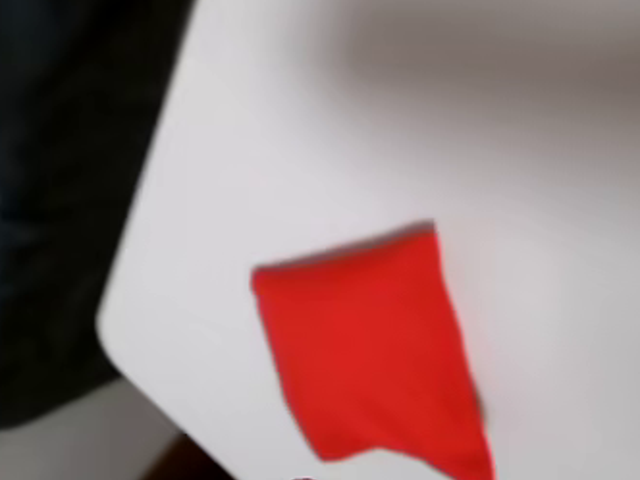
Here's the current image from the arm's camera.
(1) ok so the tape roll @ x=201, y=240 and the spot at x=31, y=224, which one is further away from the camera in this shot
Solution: not in the image
(2) How long would a straight line from the spot at x=351, y=213 to the spot at x=430, y=432 be in mm? Leave out the unit.
Solution: 104
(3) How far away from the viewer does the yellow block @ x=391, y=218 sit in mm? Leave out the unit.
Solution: not in this picture
(4) Determine the distance from the spot at x=548, y=409 to the spot at x=373, y=133. [mm] Leave out the unit.
Solution: 133
(5) Estimate, in the real 3D scene, the distance from the spot at x=473, y=284 to the white bench @ x=635, y=270. [mm] Leave out the unit.
Solution: 58
